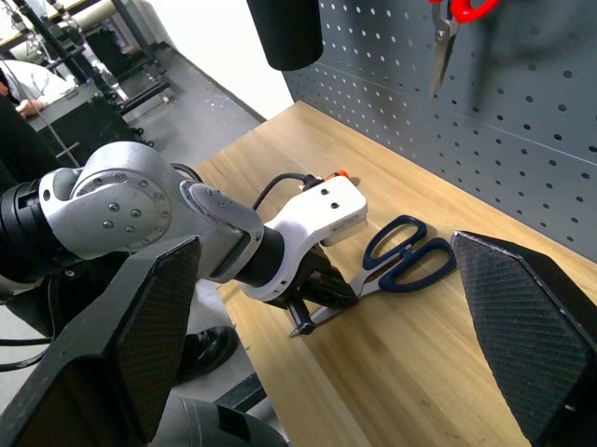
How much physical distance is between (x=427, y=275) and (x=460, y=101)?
6.18 inches

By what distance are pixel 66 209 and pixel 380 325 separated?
10.02 inches

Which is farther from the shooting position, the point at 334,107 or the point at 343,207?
the point at 334,107

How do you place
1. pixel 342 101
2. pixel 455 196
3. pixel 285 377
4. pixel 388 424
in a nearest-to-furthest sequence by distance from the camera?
pixel 388 424 → pixel 285 377 → pixel 455 196 → pixel 342 101

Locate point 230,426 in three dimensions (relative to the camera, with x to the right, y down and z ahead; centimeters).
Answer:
(-7.8, 25.3, 45.0)

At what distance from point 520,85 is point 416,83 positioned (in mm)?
121

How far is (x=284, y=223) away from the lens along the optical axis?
0.968ft

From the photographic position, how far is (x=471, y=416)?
25.1 centimetres

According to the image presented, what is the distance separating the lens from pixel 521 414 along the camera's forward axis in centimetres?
7.3

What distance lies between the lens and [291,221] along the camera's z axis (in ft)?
0.961

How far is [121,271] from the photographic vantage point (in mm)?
76

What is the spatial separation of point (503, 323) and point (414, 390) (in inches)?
8.97

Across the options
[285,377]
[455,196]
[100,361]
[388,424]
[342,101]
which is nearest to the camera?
[100,361]

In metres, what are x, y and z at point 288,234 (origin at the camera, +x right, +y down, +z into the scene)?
(-0.004, 0.009, 0.291)

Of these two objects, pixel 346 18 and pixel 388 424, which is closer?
pixel 388 424

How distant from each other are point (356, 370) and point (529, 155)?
0.220 meters

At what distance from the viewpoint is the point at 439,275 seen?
330mm

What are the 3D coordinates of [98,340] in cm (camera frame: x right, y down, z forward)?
(-3.2, 1.9, 5.9)

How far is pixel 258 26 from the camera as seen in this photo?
0.364 m

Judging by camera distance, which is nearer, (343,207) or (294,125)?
(343,207)

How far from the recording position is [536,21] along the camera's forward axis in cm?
21.8

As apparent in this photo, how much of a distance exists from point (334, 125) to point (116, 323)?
558 mm

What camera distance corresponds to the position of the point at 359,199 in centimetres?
28.7
